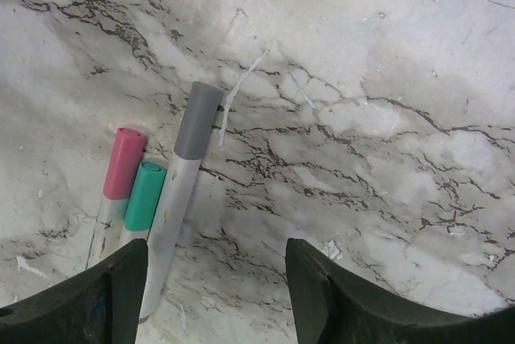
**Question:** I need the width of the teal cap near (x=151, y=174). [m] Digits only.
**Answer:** 0.012

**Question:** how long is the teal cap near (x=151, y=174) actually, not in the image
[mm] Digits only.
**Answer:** 32

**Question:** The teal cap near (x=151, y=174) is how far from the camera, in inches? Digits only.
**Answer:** 6.0

